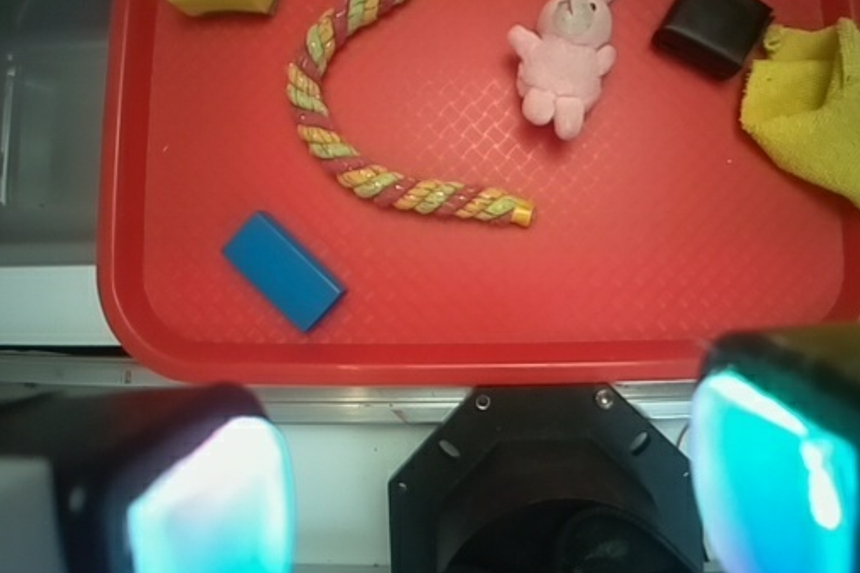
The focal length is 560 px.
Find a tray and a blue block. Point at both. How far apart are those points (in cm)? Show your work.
Tray: pixel (668, 240), depth: about 29.0 cm
Blue block: pixel (272, 260), depth: about 27.7 cm
Offset in the image plane: about 20.1 cm
Depth offset = 29.0 - 27.7 = 1.3 cm
Distance = sqrt(offset in the image plane^2 + depth offset^2) = sqrt(20.1^2 + 1.3^2) = 20.1 cm
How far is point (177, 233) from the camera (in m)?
0.290
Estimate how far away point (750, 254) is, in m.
0.290
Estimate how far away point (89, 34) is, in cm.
29.6
